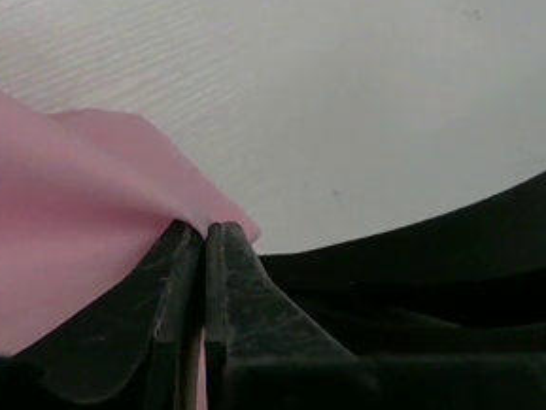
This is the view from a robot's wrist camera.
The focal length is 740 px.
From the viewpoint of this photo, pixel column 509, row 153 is 387 millimeters away.
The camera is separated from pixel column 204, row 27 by 305 millimeters.
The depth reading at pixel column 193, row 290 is 129 millimeters.
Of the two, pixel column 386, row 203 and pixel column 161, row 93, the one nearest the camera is pixel column 161, row 93.
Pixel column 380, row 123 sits 348 millimeters from the camera.
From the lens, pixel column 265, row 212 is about 319 millimeters away.
